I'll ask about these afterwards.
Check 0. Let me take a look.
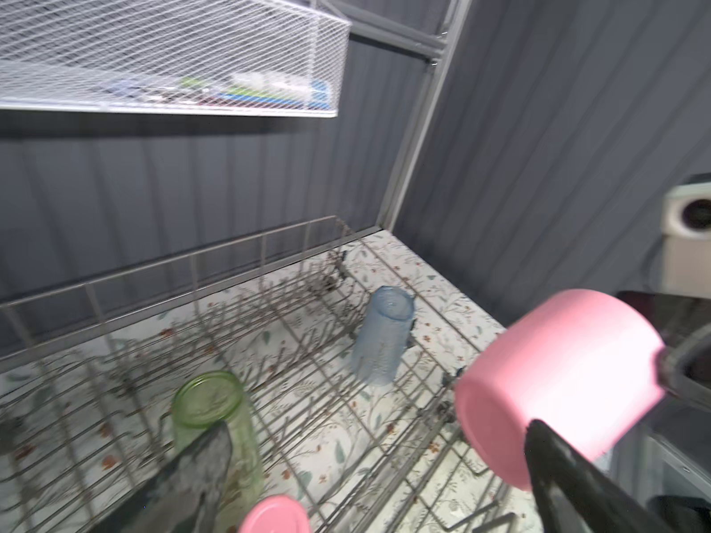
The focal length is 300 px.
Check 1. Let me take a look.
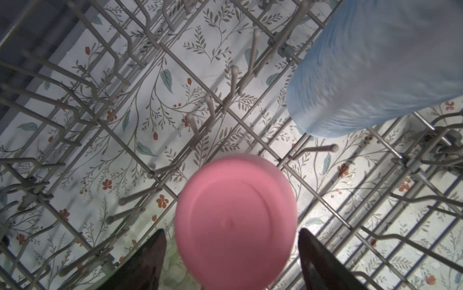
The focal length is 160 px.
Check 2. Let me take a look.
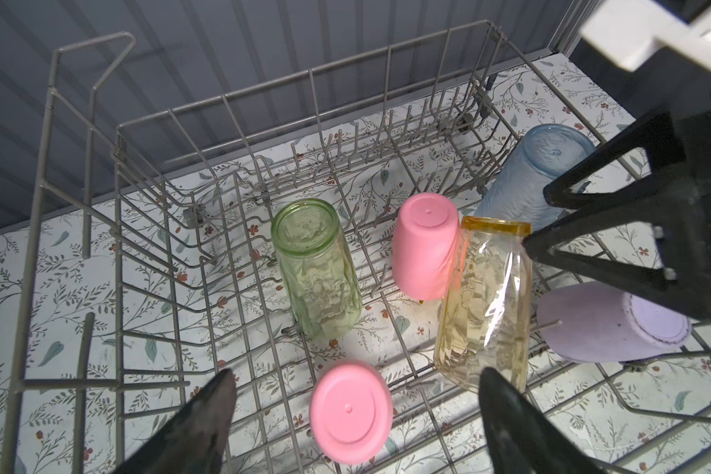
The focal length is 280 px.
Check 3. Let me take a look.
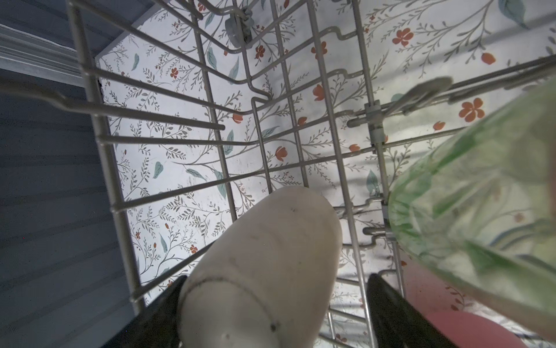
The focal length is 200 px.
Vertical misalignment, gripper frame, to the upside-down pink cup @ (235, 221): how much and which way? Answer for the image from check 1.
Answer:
up 2.5 centimetres
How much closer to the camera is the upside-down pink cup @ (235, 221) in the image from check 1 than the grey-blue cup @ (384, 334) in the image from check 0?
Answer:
35.2 centimetres
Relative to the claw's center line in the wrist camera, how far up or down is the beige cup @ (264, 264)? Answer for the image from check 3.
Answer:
up 2.5 centimetres
